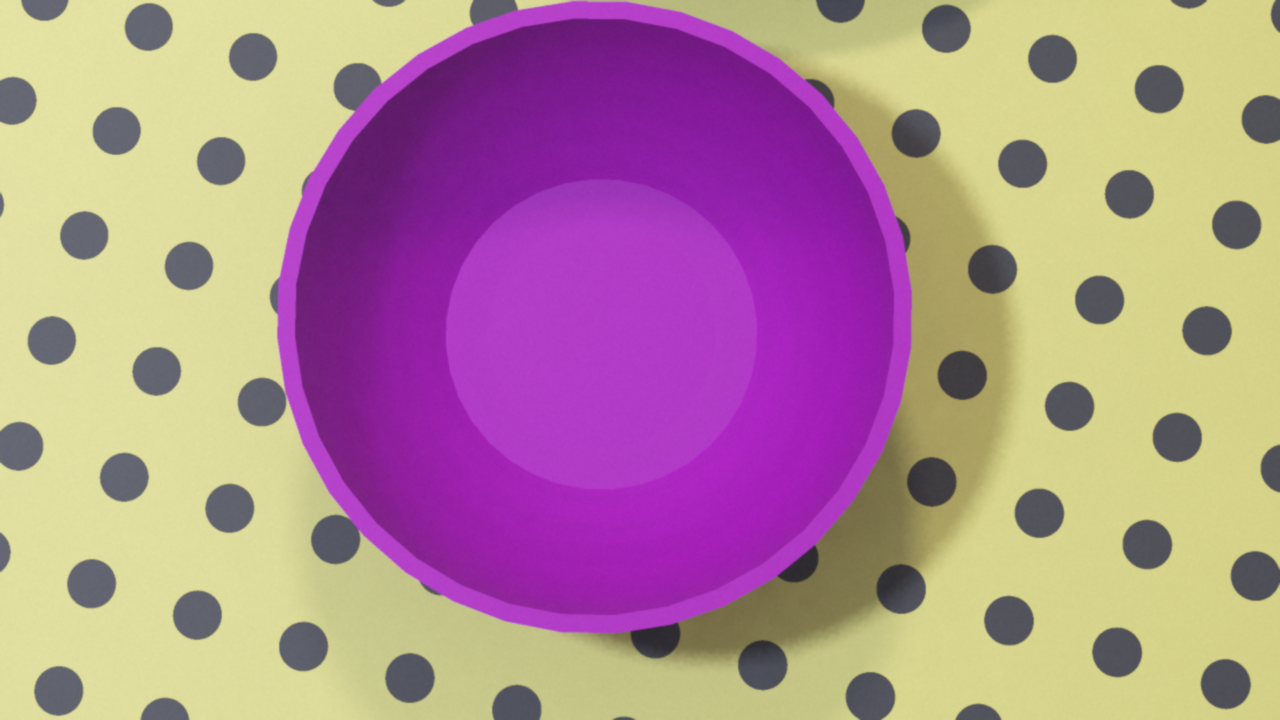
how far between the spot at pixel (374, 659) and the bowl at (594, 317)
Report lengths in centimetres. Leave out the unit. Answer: 7.3
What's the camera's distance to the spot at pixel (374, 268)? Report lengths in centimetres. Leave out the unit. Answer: 52.8
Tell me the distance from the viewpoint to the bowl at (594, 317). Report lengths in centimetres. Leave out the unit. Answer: 53.9
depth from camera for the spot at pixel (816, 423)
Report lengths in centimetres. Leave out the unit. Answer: 52.2
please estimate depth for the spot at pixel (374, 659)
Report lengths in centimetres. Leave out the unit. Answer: 53.9
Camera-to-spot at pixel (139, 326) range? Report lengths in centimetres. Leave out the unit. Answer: 54.5
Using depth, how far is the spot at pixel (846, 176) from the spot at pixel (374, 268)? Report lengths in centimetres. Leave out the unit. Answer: 8.5
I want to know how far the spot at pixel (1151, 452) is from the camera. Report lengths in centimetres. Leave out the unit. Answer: 53.9
